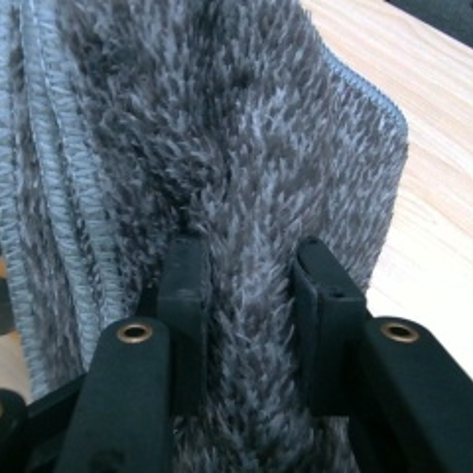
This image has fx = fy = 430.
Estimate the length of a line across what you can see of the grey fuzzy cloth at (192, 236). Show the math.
Physical span ≈ 10.3 cm
Endpoints: (0, 236), (385, 236)
Span in the image = 385 - 0 = 385 px
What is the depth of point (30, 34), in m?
0.087
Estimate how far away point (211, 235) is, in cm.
8.7
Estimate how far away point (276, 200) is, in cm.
8.6
